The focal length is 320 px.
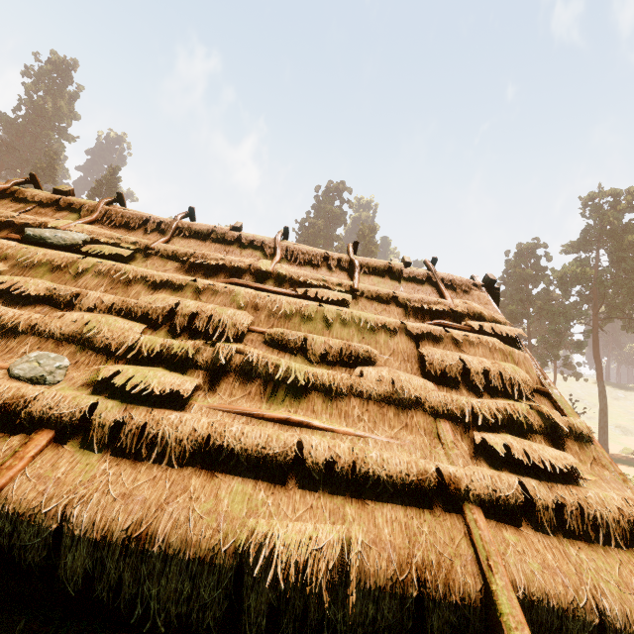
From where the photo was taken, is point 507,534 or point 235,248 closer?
point 507,534

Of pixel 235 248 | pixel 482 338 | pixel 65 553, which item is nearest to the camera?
pixel 65 553

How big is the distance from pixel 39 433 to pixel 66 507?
2.69ft

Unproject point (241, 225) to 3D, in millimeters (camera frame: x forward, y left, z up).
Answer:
(7410, 1771, 2142)

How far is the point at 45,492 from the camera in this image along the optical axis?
8.28 feet

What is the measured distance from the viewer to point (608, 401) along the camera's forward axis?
228 ft

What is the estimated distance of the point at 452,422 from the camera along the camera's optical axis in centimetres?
399

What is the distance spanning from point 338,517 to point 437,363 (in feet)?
8.75

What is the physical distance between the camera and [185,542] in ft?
8.10

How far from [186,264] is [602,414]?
5149 cm

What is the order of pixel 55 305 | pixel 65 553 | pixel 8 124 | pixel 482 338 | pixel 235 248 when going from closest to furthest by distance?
pixel 65 553
pixel 55 305
pixel 482 338
pixel 235 248
pixel 8 124

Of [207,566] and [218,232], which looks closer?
[207,566]

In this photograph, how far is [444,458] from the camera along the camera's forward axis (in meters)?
3.49

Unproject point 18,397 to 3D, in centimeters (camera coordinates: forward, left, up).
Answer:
(303, 286, -77)

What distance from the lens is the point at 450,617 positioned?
8.16ft

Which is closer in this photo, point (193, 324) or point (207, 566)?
point (207, 566)

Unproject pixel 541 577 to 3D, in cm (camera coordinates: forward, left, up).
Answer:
(266, -188, -218)

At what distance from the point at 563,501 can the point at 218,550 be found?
10.8ft

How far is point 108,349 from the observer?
3938 millimetres

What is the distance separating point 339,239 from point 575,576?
65.8 m

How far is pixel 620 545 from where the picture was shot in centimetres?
305

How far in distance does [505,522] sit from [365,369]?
2140mm

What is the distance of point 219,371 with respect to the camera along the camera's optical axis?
3941 millimetres
